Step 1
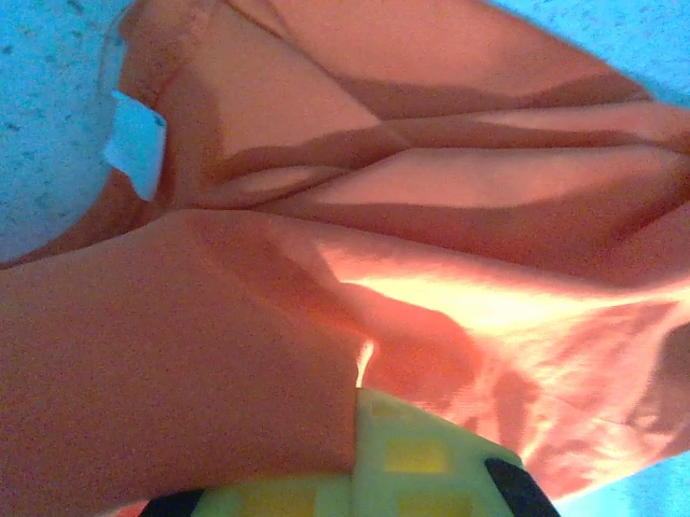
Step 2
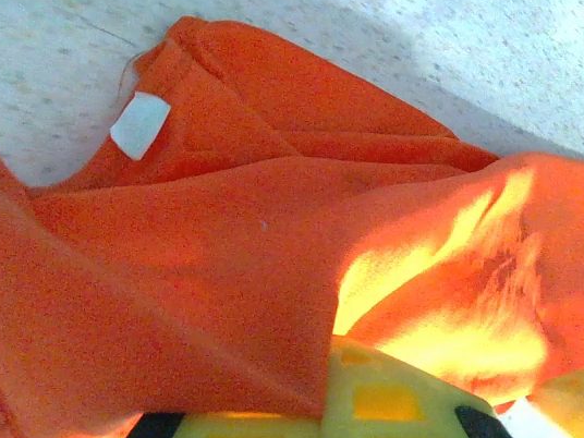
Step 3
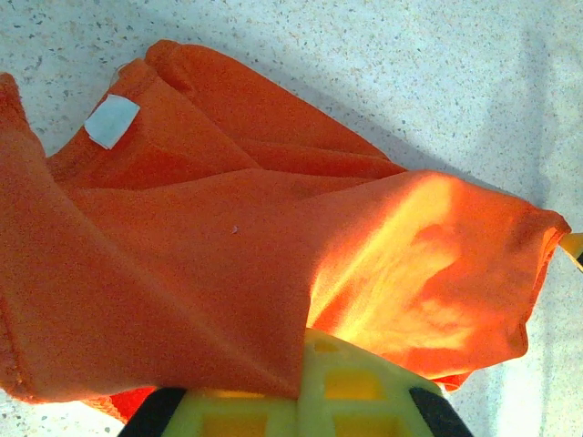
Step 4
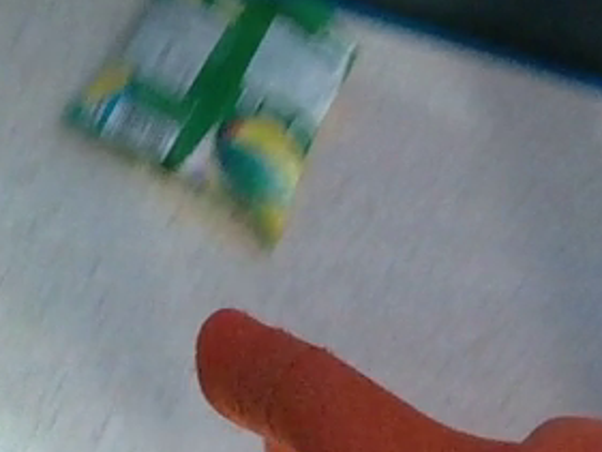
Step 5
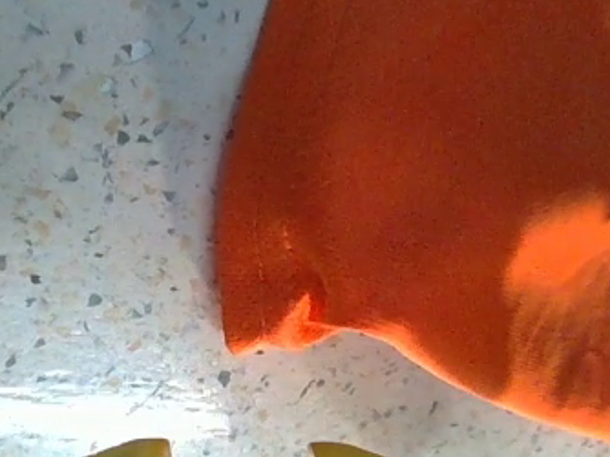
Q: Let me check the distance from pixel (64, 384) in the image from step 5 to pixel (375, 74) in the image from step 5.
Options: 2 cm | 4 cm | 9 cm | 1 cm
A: 9 cm
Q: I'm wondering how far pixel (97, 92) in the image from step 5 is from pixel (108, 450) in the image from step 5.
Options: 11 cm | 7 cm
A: 7 cm
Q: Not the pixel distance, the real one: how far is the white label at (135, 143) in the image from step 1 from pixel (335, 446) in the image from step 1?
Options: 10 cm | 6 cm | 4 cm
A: 10 cm
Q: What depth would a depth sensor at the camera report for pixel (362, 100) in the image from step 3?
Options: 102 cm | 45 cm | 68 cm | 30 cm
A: 30 cm
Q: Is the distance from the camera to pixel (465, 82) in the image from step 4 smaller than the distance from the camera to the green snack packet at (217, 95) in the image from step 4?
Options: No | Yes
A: No
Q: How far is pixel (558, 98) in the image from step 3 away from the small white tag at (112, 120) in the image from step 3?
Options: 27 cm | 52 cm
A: 52 cm
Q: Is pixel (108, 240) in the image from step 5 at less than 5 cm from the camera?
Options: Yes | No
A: No
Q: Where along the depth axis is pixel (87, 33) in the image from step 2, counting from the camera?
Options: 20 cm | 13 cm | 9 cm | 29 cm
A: 20 cm
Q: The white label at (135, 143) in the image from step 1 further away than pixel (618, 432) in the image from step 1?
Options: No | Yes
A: No
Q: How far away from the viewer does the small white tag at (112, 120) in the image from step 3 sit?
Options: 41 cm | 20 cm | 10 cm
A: 20 cm
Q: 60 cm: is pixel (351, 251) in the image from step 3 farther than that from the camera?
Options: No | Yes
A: No
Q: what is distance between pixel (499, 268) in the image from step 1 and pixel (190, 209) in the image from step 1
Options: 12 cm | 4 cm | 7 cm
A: 12 cm
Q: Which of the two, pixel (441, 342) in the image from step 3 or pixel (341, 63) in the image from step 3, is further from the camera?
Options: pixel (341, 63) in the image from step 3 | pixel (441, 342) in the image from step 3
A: pixel (441, 342) in the image from step 3
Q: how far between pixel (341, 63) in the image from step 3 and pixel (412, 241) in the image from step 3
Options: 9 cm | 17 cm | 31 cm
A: 17 cm
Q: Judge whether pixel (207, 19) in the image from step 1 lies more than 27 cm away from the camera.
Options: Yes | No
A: No
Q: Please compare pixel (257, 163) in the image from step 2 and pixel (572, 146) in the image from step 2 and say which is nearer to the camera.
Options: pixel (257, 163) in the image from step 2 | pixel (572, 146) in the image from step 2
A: pixel (257, 163) in the image from step 2
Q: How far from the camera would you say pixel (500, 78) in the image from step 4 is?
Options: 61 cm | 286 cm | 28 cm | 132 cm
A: 61 cm
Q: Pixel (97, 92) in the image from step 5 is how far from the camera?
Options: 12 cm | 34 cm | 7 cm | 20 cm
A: 12 cm
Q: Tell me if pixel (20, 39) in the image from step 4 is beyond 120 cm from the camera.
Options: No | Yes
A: No
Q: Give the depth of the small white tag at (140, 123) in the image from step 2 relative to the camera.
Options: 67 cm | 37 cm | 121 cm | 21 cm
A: 21 cm
